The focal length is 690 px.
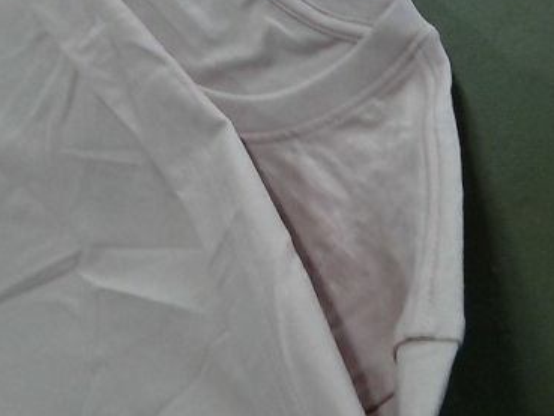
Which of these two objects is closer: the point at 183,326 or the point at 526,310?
the point at 526,310

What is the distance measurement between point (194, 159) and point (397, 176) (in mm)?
85

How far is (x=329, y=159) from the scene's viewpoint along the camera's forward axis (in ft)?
0.919

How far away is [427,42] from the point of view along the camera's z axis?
0.266 m

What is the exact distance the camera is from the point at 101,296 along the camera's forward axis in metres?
0.315

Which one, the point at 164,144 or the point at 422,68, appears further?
the point at 164,144

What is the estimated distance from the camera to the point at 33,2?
0.322 meters

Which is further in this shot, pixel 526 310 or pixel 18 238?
pixel 18 238

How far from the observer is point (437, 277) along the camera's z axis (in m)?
0.197

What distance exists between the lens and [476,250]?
0.263 meters

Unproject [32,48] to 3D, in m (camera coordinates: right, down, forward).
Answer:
(-0.112, -0.073, 0.324)

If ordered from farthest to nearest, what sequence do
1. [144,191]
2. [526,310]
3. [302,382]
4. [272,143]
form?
1. [144,191]
2. [272,143]
3. [526,310]
4. [302,382]

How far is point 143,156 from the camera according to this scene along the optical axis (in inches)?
12.08

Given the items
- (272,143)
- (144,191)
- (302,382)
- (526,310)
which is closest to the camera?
(302,382)

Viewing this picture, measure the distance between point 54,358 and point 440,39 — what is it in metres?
0.217

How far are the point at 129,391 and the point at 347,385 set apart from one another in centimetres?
14.8

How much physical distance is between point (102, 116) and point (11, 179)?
0.178ft

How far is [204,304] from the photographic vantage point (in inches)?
11.57

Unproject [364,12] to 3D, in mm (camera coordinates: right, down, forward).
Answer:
(35, -79, 275)

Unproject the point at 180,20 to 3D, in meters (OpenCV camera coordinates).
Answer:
(-0.042, -0.082, 0.301)

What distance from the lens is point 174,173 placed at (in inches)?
11.77

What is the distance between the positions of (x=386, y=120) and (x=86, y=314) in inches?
6.18

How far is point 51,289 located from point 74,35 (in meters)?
0.114
